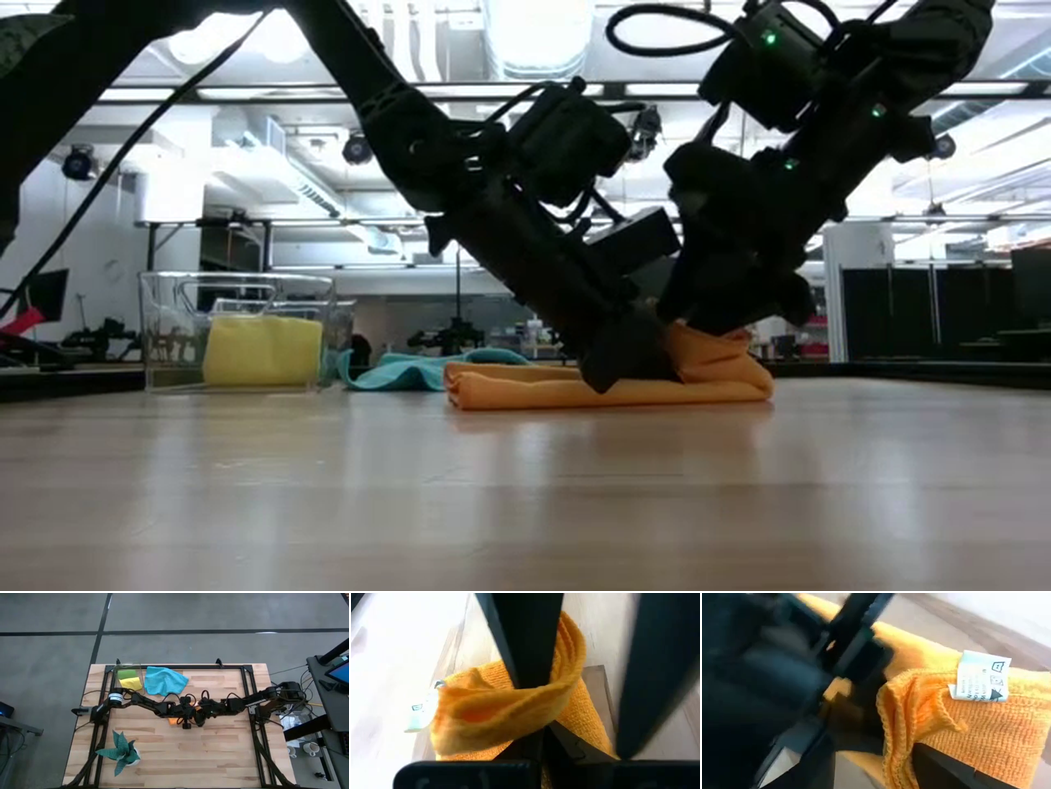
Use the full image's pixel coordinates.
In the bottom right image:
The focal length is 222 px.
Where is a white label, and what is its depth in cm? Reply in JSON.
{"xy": [981, 676], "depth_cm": 11.0}
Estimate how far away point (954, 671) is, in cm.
11.3
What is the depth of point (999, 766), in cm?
10.6
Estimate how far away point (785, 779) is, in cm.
6.6
